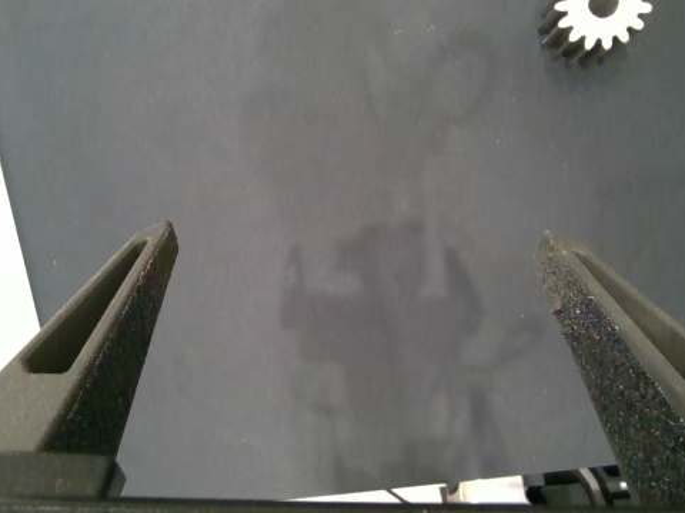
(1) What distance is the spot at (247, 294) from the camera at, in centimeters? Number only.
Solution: 32.8
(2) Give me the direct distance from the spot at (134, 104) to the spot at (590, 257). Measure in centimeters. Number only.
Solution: 31.2
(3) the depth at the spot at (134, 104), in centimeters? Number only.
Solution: 32.0
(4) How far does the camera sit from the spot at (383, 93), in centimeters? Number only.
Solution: 30.8
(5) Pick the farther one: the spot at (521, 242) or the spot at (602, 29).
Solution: spot at (521, 242)
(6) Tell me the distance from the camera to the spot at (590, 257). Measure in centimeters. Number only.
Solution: 11.3
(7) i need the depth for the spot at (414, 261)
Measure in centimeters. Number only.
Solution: 31.7
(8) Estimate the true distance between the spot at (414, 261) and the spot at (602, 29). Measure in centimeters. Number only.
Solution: 17.1
